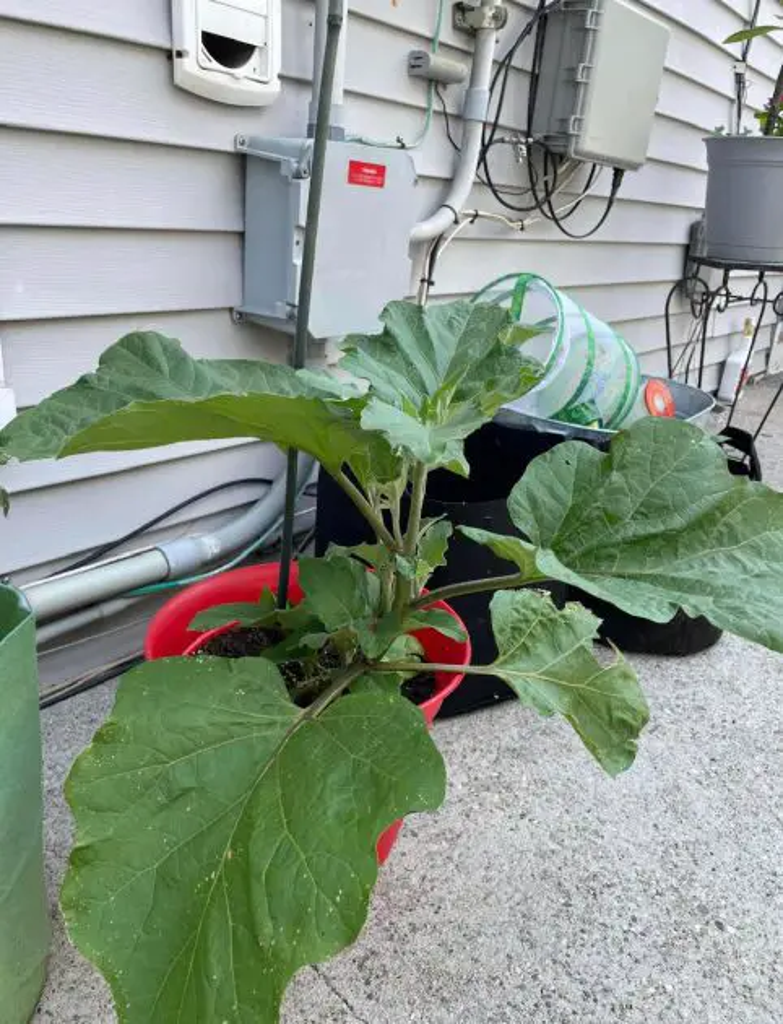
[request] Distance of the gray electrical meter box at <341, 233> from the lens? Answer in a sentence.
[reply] The gray electrical meter box at <341, 233> appears at a camera distance of 1.37 m.
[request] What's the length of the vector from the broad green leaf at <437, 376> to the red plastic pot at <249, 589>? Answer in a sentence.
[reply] distance from the broad green leaf at <437, 376> to the red plastic pot at <249, 589> is roughly 0.34 m
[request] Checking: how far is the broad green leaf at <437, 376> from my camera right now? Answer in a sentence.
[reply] In this image, the depth of the broad green leaf at <437, 376> is roughly 0.95 m.
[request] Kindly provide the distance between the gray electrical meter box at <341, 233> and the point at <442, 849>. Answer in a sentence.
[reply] Taking depth into account, the gray electrical meter box at <341, 233> and the point at <442, 849> are 0.72 m apart.
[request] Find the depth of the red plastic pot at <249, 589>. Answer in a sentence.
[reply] From where the picture was taken, the red plastic pot at <249, 589> is about 1.17 m away.
